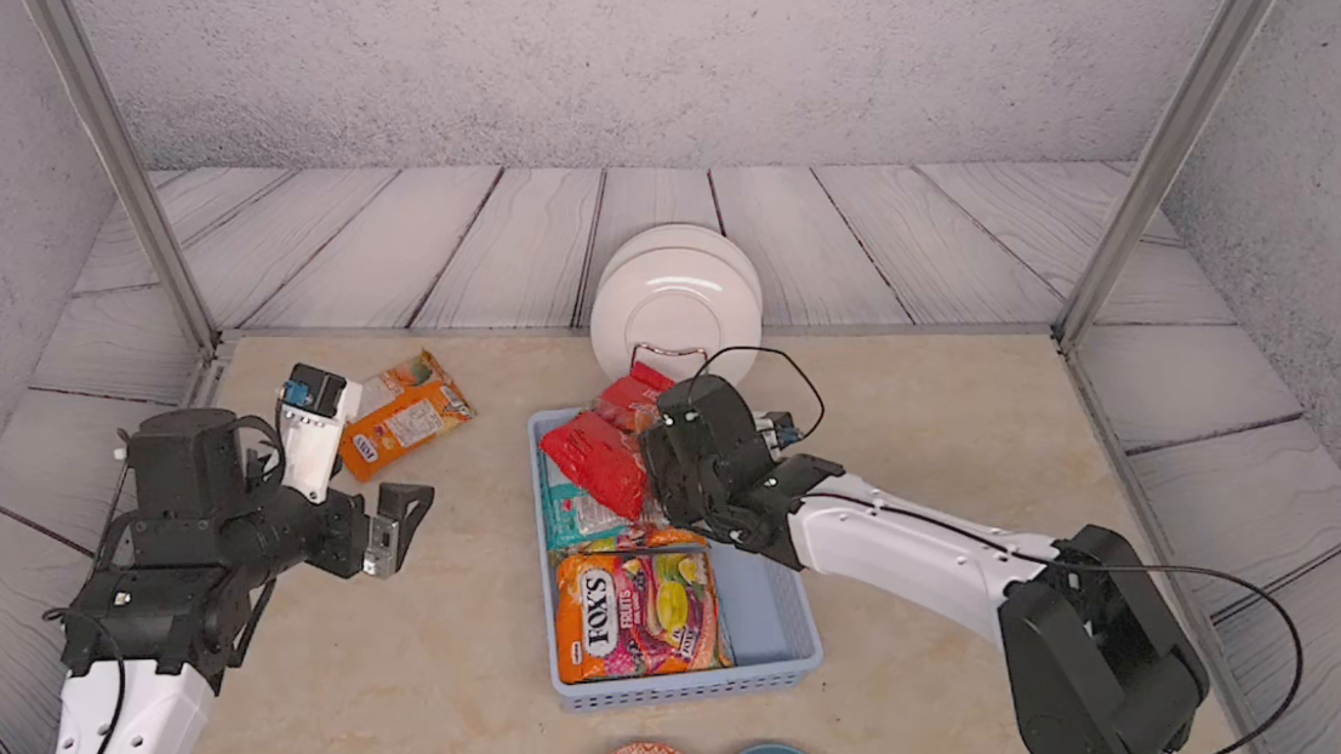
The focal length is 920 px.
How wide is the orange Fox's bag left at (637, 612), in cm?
15.9
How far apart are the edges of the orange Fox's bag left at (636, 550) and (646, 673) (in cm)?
12.3
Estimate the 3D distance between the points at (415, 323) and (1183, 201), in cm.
95.2
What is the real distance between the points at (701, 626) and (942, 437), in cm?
43.9
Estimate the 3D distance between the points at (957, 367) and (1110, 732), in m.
0.763
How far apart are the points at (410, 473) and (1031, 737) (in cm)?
74.1
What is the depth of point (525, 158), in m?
1.066
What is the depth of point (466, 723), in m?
0.895
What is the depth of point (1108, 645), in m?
0.541
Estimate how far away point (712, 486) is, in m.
0.711
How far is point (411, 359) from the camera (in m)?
1.193
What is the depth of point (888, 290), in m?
1.221
